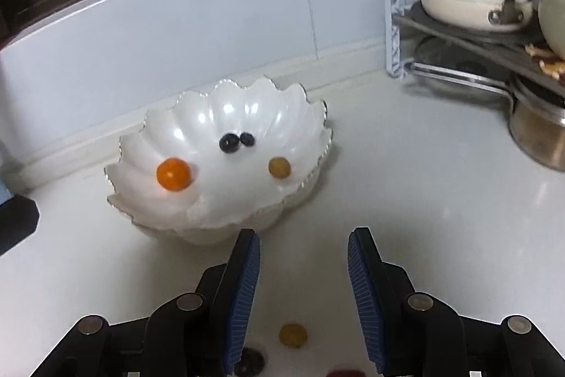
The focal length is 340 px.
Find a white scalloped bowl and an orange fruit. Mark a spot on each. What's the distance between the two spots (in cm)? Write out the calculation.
White scalloped bowl: at (232, 191), depth ≈ 39.8 cm
Orange fruit: at (174, 174), depth ≈ 39.4 cm
Offset across the image ≈ 7.5 cm
Depth offset = 39.8 - 39.4 = 0.4 cm
Total distance = sqrt(offset across the image^2 + depth offset^2) = sqrt(7.5^2 + 0.4^2) = 7.5 cm
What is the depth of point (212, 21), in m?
0.465
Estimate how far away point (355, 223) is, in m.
0.346
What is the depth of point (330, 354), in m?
0.240
